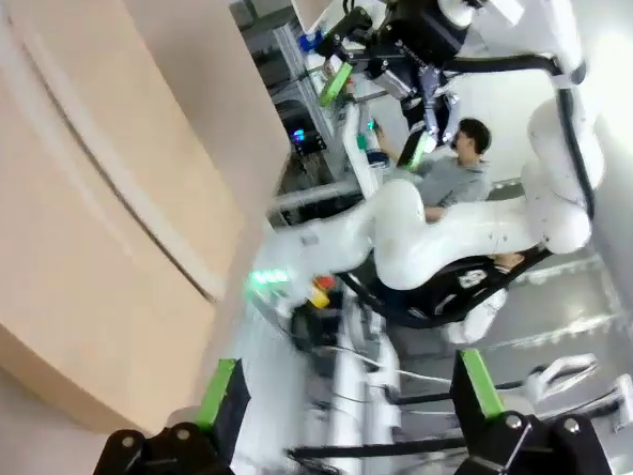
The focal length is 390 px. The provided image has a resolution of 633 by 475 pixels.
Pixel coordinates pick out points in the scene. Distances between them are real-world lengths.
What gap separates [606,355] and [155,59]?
296.1 cm

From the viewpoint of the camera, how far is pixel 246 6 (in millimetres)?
2315

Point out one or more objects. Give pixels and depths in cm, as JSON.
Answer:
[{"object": "box", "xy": [87, 197], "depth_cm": 22.1}]

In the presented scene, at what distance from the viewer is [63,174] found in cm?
20.4

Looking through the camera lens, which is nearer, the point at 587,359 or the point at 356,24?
the point at 356,24

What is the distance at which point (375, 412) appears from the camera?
109.2cm

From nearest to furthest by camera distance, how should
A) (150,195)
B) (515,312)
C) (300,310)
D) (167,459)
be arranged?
1. (167,459)
2. (150,195)
3. (300,310)
4. (515,312)

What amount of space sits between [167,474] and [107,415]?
6.85 inches

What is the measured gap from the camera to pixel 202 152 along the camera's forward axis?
1.161 feet

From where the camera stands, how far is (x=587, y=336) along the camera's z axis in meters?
2.213

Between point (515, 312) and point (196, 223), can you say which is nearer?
point (196, 223)

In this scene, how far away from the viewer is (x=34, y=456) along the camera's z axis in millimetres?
210

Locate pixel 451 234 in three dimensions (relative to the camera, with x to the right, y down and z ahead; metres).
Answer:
(0.253, -0.006, 0.697)

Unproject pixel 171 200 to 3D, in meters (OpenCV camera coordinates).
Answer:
(-0.118, -0.030, 0.301)

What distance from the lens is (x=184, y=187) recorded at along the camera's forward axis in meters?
0.321

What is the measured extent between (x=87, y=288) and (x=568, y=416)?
0.247 m

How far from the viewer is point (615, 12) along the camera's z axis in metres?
1.459

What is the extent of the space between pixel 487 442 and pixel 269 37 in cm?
170.6
